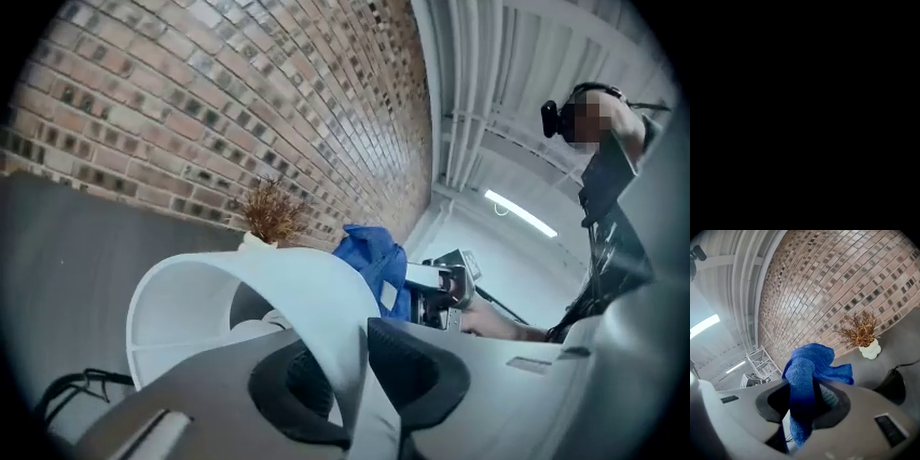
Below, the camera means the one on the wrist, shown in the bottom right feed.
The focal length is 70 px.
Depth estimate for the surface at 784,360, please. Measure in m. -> around 1.633m
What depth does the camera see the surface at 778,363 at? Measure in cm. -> around 207.2cm
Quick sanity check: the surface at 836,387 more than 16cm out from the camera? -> no
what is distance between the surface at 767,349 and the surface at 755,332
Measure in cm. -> around 90.0cm
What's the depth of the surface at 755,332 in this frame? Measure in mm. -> around 2225mm
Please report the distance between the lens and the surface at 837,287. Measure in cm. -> around 43.2cm
